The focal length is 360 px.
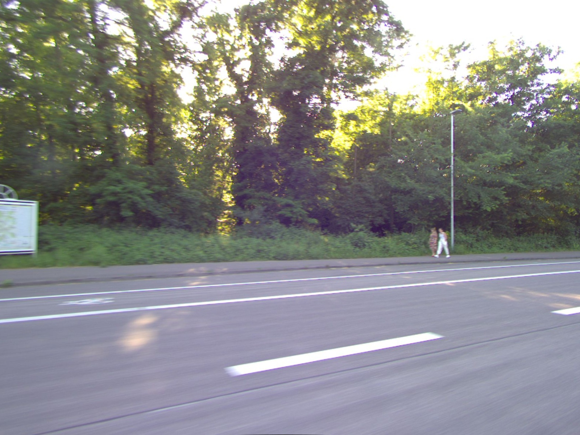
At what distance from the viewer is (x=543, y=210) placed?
25612 millimetres

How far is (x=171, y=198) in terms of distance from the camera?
19.8m

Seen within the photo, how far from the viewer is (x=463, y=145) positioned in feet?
82.3

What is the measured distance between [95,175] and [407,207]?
20.8 meters

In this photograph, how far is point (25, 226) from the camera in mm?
14349

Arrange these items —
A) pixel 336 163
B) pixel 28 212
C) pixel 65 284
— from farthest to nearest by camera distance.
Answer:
pixel 336 163 > pixel 28 212 > pixel 65 284

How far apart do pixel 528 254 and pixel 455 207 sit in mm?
5279

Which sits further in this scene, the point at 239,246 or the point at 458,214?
the point at 458,214

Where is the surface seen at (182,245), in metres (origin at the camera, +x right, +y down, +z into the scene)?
(-4.98, 1.22, 16.38)

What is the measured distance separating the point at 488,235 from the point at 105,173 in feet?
81.1

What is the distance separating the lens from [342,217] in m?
23.1

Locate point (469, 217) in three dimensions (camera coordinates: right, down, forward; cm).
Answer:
(1303, -1, 2617)

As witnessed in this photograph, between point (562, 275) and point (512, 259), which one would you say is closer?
point (562, 275)

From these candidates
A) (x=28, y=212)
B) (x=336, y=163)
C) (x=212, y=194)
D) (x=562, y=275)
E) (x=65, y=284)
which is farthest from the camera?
(x=212, y=194)

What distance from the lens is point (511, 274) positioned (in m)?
11.2

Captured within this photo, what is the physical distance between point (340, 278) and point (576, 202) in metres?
25.8

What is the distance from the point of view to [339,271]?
12.9 metres

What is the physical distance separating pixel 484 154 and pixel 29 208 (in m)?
23.1

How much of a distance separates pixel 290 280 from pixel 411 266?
6.64m

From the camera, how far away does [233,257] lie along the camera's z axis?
16385 mm

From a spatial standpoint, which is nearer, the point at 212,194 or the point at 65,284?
the point at 65,284

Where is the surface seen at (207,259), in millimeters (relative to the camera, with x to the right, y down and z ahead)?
(-3675, 1797, 15832)

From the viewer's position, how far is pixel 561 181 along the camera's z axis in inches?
1112
